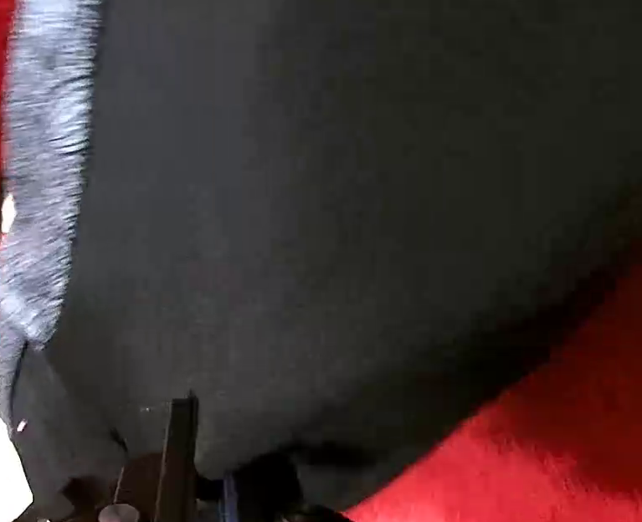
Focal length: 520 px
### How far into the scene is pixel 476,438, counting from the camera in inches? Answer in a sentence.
The z-distance from the camera to pixel 476,438 is 4.5in.

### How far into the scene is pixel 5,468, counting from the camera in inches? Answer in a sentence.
The z-distance from the camera to pixel 5,468 is 21.8in.

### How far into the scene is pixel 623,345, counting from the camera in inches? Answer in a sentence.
The z-distance from the camera to pixel 623,345 is 3.5in.

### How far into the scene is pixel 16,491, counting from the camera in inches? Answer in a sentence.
The z-distance from the camera to pixel 16,491 is 21.3in.

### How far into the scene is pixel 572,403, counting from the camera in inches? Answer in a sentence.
The z-distance from the camera to pixel 572,403 is 3.8in.

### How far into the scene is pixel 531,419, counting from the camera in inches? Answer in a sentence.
The z-distance from the camera to pixel 531,419 is 4.1in.

